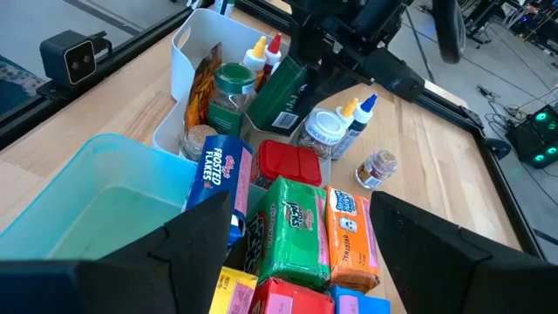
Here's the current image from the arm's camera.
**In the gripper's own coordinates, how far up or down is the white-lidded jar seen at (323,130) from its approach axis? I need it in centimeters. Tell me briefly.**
Move the gripper 2.6 cm down.

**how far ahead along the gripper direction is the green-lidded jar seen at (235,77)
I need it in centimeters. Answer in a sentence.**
To be level with the green-lidded jar seen at (235,77), the gripper must still advance 20.7 cm.

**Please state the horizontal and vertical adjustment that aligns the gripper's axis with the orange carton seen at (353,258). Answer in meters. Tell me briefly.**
It's 0.039 m right and 0.074 m down.

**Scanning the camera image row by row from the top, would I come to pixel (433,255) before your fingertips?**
No.

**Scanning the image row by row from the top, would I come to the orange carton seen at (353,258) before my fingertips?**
No.

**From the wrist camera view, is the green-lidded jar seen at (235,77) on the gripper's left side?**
Yes

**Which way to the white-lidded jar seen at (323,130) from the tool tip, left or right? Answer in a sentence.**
Relative to my fingers, the white-lidded jar seen at (323,130) is on my right.

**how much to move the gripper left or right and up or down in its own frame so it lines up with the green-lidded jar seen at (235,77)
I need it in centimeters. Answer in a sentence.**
It's 5.5 cm left and 2.8 cm up in the gripper's frame.

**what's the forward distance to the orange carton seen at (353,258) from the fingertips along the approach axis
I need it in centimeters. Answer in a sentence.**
The forward offset of the orange carton seen at (353,258) from the gripper's fingertips along the approach axis is 5.5 cm.

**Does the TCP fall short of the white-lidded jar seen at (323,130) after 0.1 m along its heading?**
Yes

